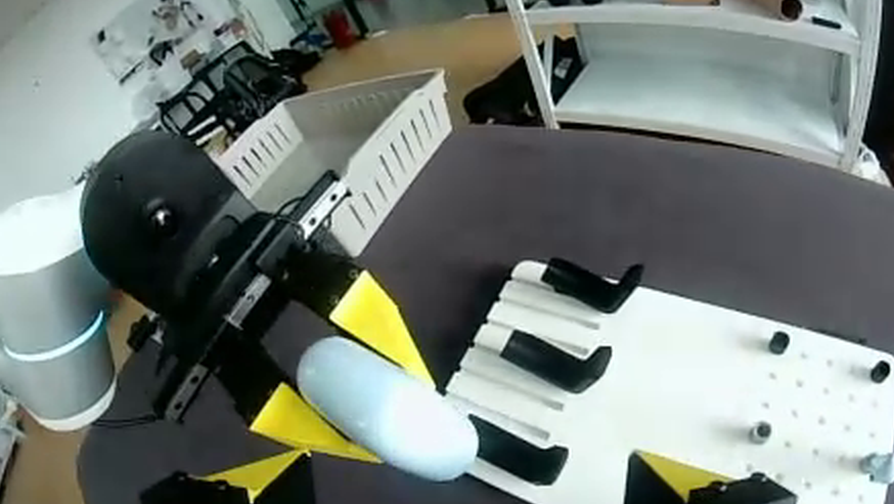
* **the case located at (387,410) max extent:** 56 mm
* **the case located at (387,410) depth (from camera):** 103 mm
